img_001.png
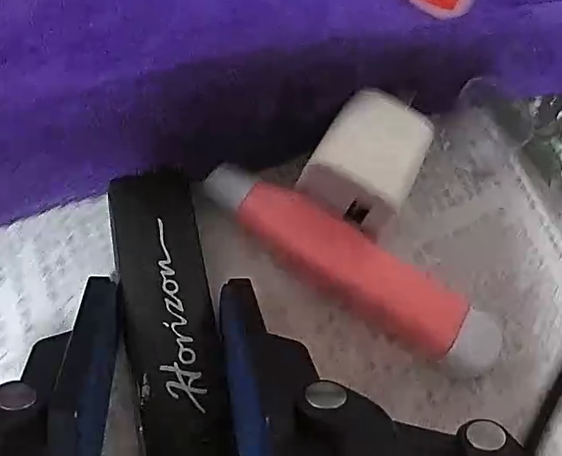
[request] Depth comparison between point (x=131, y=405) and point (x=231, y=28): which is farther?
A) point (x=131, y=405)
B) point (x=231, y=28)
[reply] B
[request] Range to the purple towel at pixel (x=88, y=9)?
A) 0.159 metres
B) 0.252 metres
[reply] A
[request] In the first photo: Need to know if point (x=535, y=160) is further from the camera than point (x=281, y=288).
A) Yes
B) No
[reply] A
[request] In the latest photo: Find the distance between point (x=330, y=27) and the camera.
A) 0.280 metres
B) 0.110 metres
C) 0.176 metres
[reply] C
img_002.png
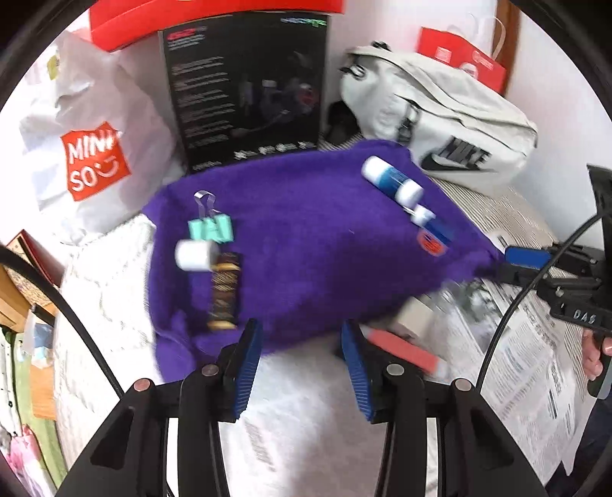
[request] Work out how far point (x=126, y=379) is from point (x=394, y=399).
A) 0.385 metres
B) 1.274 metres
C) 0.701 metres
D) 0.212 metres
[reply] D
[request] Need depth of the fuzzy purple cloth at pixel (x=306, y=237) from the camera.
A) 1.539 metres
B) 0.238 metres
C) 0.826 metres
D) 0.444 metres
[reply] B
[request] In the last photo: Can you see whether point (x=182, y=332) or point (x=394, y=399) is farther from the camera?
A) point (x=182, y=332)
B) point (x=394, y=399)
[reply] A
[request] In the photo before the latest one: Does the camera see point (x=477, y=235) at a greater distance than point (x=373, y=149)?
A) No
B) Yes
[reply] B
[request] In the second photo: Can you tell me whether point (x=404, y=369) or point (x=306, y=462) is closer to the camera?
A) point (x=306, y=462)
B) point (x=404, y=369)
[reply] B
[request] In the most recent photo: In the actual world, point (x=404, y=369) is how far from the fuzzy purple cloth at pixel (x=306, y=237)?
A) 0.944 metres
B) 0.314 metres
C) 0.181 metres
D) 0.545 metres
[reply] C
